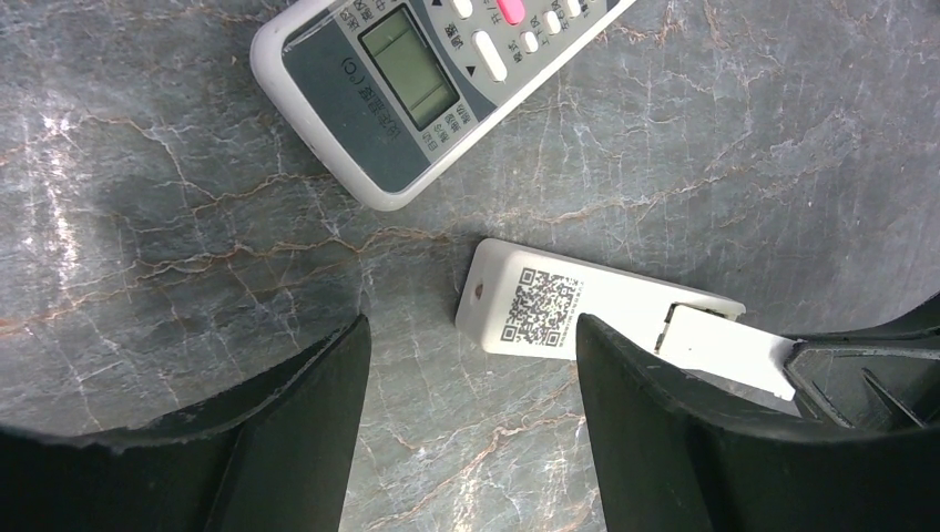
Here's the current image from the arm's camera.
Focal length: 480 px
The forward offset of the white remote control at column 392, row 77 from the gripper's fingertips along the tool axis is 3.3 centimetres.
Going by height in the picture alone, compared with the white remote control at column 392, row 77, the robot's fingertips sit lower.
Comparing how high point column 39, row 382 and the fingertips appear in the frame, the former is lower.
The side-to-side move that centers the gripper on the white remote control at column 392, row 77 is 1.9 centimetres left.
